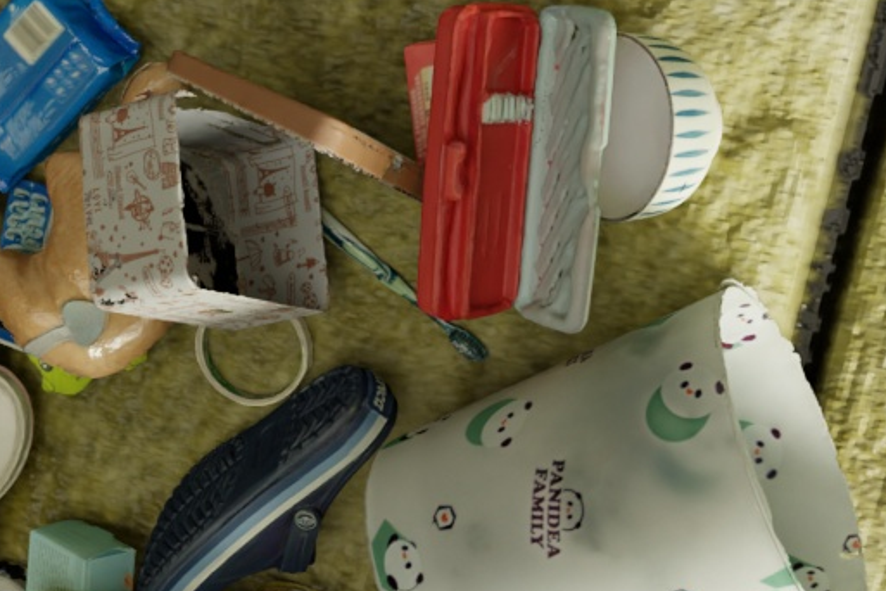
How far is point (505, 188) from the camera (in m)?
0.935
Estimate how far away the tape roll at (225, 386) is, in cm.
115.0
